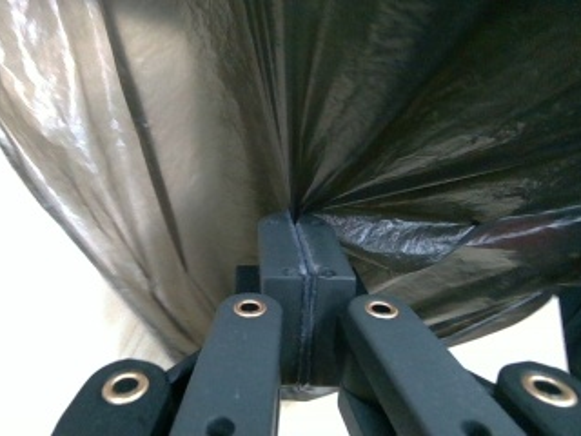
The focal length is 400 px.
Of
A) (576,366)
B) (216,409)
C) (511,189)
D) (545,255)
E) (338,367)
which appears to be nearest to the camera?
(216,409)

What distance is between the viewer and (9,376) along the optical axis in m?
0.163

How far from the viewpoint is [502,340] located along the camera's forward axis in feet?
0.776

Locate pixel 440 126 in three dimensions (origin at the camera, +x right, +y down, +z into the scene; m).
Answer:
(0.037, -0.023, 0.102)

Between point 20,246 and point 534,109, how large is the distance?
0.762 ft

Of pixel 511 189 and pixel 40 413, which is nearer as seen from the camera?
pixel 511 189

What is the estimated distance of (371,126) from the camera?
0.100 m

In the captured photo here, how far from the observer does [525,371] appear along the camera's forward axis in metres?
0.061

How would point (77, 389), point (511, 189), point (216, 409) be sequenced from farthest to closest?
point (77, 389)
point (511, 189)
point (216, 409)

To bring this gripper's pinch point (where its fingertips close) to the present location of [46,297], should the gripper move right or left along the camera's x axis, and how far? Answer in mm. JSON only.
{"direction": "left", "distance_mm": 123}

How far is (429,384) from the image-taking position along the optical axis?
0.056m

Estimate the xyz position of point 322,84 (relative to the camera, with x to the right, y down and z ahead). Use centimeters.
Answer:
(0.7, -3.2, 9.4)

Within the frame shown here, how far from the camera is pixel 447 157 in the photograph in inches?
4.31

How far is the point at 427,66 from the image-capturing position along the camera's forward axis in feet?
0.307

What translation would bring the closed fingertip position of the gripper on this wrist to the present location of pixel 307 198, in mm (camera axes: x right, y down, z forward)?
(5, -13, 4)

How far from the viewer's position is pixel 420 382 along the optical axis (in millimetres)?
56

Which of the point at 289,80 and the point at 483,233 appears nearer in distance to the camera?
the point at 289,80

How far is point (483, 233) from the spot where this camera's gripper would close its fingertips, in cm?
7.2

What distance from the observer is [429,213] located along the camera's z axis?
132 millimetres

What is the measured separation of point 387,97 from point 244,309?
61mm

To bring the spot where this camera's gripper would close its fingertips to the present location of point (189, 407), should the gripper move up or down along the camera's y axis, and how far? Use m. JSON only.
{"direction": "down", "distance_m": 0.017}

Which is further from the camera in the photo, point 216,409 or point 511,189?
point 511,189

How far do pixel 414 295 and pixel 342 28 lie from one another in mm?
107

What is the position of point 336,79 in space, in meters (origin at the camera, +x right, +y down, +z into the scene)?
(0.011, -0.032, 0.093)

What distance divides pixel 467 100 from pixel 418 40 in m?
0.020

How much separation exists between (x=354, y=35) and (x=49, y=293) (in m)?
0.187
